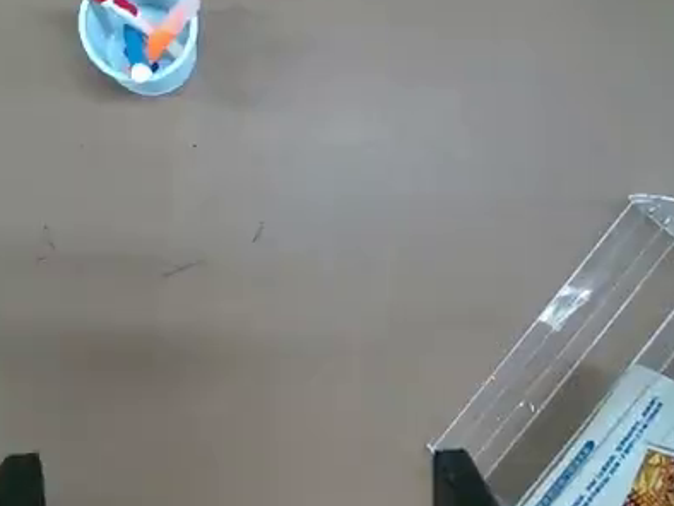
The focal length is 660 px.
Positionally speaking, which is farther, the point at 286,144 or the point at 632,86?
the point at 632,86

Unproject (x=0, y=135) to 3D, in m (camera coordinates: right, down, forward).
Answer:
(-0.305, -0.106, 0.571)

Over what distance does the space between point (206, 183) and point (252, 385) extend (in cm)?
19.4

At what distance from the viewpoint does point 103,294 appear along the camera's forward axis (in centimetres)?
59.8

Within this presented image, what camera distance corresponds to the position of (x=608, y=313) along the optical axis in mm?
667

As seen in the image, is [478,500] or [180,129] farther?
[180,129]

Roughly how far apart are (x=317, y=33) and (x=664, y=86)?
34.0cm

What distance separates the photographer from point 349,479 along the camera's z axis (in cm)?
64.8

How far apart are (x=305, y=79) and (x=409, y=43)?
10.4 centimetres

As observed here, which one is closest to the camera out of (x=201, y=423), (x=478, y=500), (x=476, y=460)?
(x=478, y=500)

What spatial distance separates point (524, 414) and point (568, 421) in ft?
0.146

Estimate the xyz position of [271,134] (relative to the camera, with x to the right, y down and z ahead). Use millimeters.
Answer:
(-62, -110, 607)

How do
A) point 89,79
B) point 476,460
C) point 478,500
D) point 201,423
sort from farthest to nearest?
point 476,460 → point 201,423 → point 89,79 → point 478,500

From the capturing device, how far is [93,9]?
0.486 metres

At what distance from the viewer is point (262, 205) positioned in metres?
0.612

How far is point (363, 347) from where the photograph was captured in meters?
0.638

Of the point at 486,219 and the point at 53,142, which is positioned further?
the point at 486,219

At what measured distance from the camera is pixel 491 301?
652 millimetres

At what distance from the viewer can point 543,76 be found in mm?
640

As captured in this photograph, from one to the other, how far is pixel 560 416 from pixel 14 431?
519 mm

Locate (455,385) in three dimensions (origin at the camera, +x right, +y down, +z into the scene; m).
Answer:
(0.113, 0.127, 0.654)

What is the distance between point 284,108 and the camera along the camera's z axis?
1.992 ft

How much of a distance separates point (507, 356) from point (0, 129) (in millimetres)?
519
